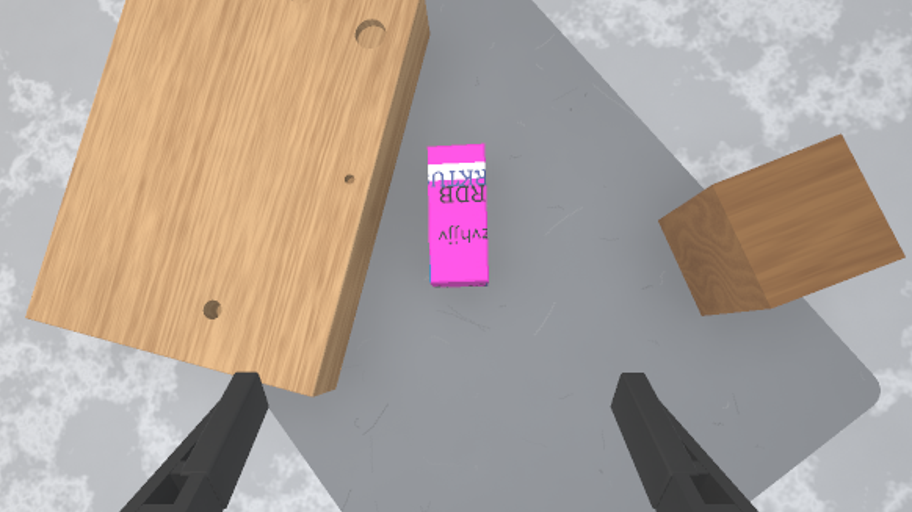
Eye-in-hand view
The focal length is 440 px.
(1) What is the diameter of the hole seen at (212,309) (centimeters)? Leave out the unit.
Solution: 1
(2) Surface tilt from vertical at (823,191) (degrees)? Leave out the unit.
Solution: 90
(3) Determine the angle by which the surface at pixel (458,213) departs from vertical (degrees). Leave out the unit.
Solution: 90
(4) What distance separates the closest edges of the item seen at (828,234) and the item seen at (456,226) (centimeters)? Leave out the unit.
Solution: 9
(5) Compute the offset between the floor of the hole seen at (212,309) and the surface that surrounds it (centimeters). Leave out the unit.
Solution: 1
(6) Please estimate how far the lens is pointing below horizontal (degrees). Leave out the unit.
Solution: 79
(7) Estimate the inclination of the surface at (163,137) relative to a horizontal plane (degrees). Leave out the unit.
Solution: 0
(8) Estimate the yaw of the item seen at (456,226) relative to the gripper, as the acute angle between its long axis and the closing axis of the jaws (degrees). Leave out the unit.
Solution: 89
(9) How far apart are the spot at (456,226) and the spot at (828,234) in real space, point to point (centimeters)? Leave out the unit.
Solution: 15
